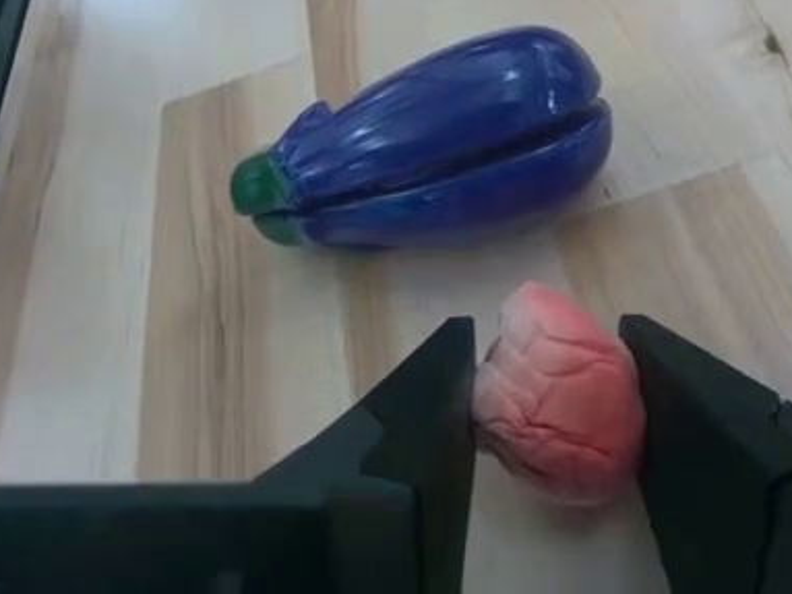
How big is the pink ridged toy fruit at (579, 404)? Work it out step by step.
Real size ≈ 2.3 cm
Edge pixels: (482, 366), (642, 429)
Apparent size = √((642 - 482)² + (429 - 366)²) = 172 px
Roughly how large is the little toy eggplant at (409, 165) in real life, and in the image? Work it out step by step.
Real size ≈ 6.8 cm
Edge pixels: (254, 224), (599, 94)
Apparent size = √((599 - 254)² + (224 - 94)²) = 369 px
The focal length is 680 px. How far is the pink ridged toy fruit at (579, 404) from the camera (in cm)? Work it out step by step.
Depth = focal length · real size / apparent size = 680 · 2.3 / 172 = 9.1 cm
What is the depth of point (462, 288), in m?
0.127
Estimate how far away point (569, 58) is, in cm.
11.3
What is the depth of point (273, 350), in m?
0.130
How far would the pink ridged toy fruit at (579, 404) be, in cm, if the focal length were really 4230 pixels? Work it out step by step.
Depth = focal length · real size / apparent size = 4230 · 2.3 / 172 = 56.6 cm
